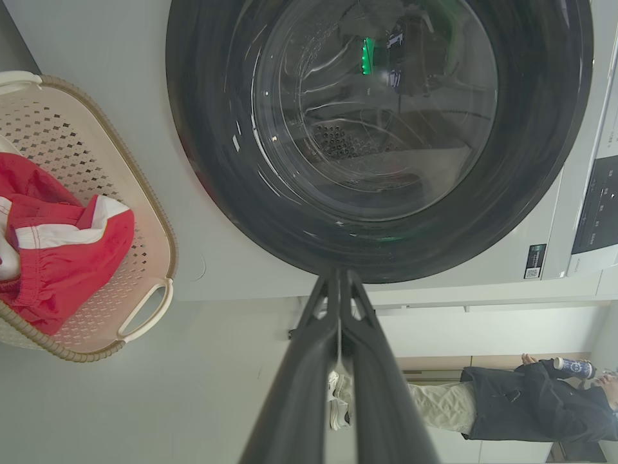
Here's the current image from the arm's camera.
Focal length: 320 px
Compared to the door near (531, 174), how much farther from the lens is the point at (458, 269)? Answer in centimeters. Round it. About 15 cm
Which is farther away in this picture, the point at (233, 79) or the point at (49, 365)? The point at (49, 365)
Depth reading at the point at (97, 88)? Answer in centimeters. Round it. About 43 cm
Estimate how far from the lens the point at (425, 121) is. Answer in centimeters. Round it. About 40 cm
